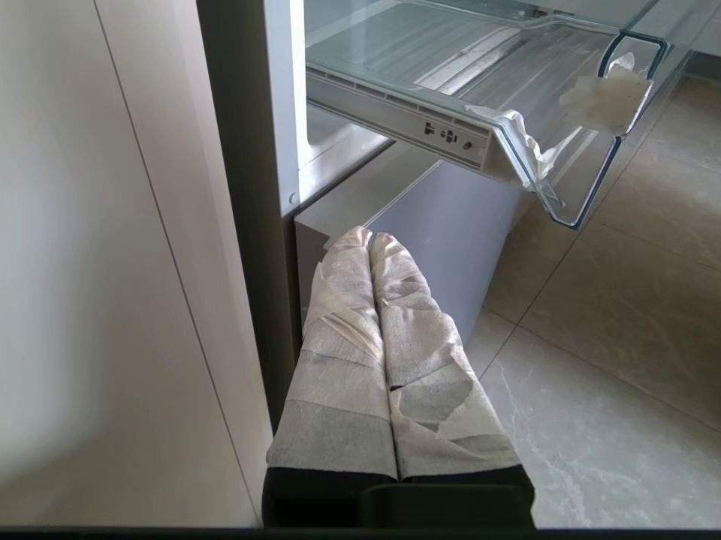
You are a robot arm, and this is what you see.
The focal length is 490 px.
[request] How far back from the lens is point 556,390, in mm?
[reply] 1277
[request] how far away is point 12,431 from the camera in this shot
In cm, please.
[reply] 31.8
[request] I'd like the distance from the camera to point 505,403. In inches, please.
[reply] 49.0
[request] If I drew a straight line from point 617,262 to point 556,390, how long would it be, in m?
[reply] 0.568
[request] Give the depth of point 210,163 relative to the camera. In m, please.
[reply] 0.370
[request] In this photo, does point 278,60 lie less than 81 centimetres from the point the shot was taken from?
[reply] Yes.
